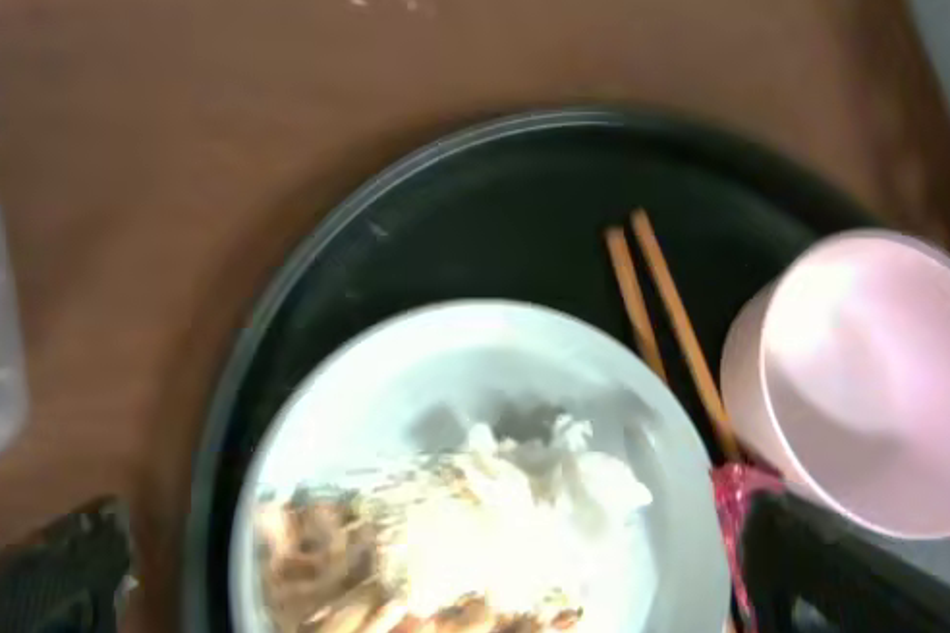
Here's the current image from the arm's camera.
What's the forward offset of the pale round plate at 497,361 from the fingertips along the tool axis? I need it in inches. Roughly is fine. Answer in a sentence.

To be level with the pale round plate at 497,361, the gripper must still advance 6 in.

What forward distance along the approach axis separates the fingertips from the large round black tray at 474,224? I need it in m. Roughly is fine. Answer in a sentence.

Along the tool axis, the large round black tray at 474,224 sits beyond the tool tip by 0.20 m.

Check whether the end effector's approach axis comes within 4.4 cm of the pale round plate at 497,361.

nope

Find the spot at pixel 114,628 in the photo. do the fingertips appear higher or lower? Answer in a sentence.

The fingertips are higher in the photo.

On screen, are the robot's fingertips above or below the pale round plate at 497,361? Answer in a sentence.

In the image, the robot's fingertips are below the pale round plate at 497,361.

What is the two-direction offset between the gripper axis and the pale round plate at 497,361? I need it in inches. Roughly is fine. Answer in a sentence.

To line the gripper up with the pale round plate at 497,361 in its own frame, it should move 1 in to the right and 3 in down.

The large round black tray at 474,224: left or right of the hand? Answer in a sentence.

To reach the large round black tray at 474,224, the hand has to go right.

